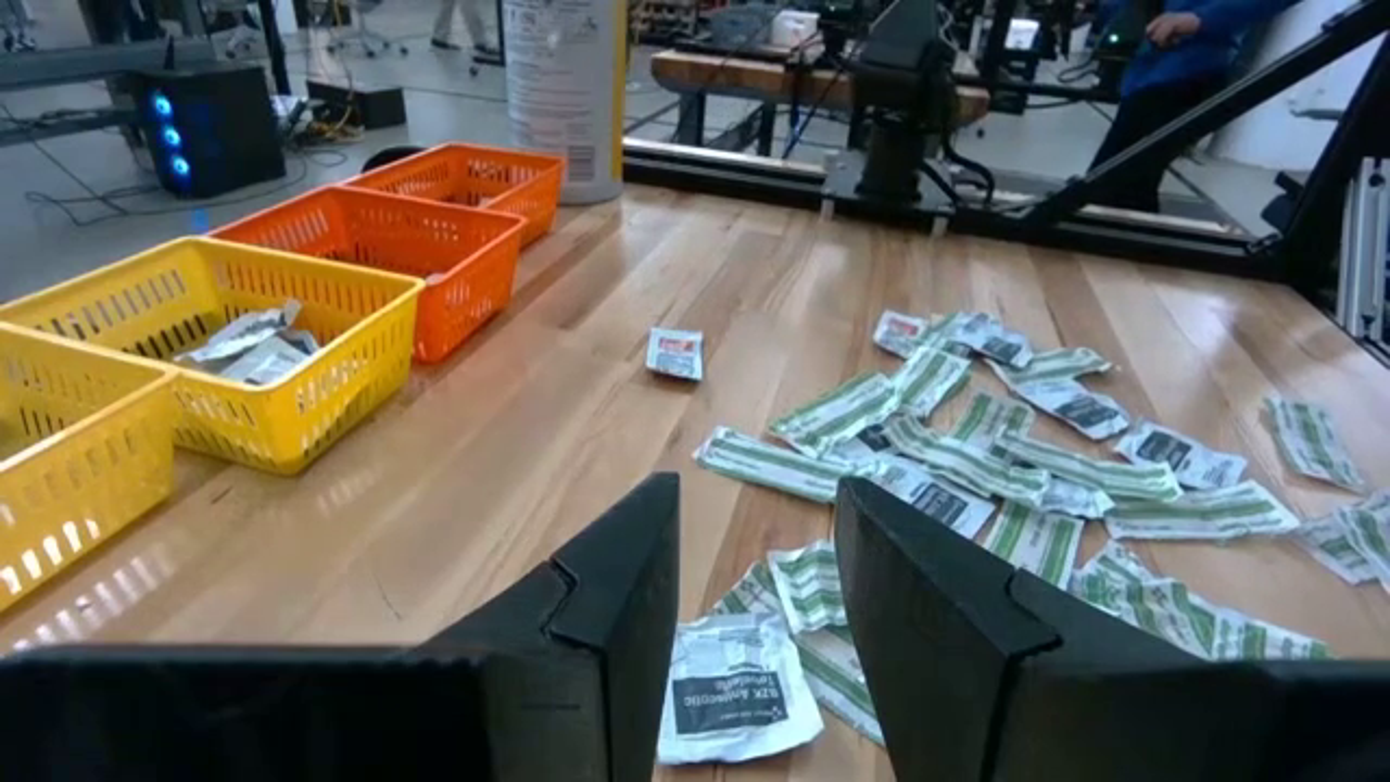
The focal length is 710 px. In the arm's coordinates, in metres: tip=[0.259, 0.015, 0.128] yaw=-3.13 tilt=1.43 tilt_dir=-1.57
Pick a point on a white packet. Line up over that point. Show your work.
White packet: pixel (674, 346)
Where the gripper would land: below the picture
Gap right in the picture ≈ -0.016 m
Gap up in the picture ≈ 0.315 m
Picture right, in the arm's axes = (cos(yaw), sin(yaw)) = (cos(-3.13), sin(-3.13)) = (-1.000, -0.012)
Picture up, in the arm's axes = (-sin(yaw), cos(yaw)) = (0.012, -1.000)
Move = gap right * picture right + gap up * picture up = -0.016 * (-1.000, -0.012) + 0.315 * (0.012, -1.000) = (0.020, -0.315) m
Target = tip + move = (0.259, 0.015) + (0.020, -0.315) = (0.279, -0.300) m
Distance to move = sqrt(0.020^2 + (-0.315)^2) = 0.316 m
Lined up before the move (within 0.02 m)? 0.316 >= 0.02, so no
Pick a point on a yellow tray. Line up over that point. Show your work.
Yellow tray: pixel (146, 307)
Where the gripper would land: below the picture
Gap right in the picture ≈ -0.294 m
Gap up in the picture ≈ 0.256 m
Picture right, in the arm's axes = (cos(yaw), sin(yaw)) = (cos(-3.13), sin(-3.13)) = (-1.000, -0.012)
Picture up, in the arm's axes = (-sin(yaw), cos(yaw)) = (0.012, -1.000)
Move = gap right * picture right + gap up * picture up = -0.294 * (-1.000, -0.012) + 0.256 * (0.012, -1.000) = (0.297, -0.252) m
Target = tip + move = (0.259, 0.015) + (0.297, -0.252) = (0.556, -0.237) m
Distance to move = sqrt(0.297^2 + (-0.252)^2) = 0.390 m
Lined up before the move (within 0.02 m)? 0.390 >= 0.02, so no
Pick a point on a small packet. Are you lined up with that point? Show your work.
Small packet: pixel (1065, 398)
Where the gripper would land: below the picture
Gap right in the picture ≈ 0.220 m
Gap up in the picture ≈ 0.283 m
Picture right, in the arm's axes = (cos(yaw), sin(yaw)) = (cos(-3.13), sin(-3.13)) = (-1.000, -0.012)
Picture up, in the arm's axes = (-sin(yaw), cos(yaw)) = (0.012, -1.000)
Move = gap right * picture right + gap up * picture up = 0.220 * (-1.000, -0.012) + 0.283 * (0.012, -1.000) = (-0.217, -0.286) m
Target = tip + move = (0.259, 0.015) + (-0.217, -0.286) = (0.042, -0.271) m
Distance to move = sqrt((-0.217)^2 + (-0.286)^2) = 0.359 m
Lined up (within 0.02 m)? 0.359 >= 0.02, so no
